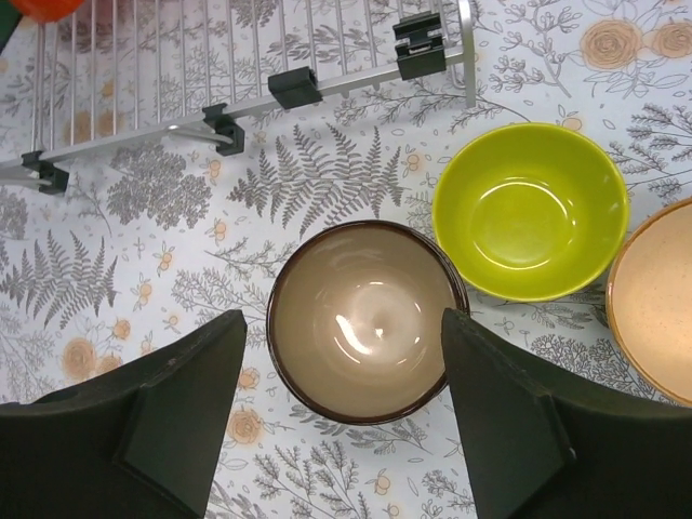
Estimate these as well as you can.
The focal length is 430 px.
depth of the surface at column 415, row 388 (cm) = 23.2
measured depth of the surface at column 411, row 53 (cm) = 26.5
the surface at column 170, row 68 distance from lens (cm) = 42.0
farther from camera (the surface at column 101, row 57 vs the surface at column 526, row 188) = surface at column 101, row 57
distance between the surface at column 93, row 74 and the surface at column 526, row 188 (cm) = 44.4
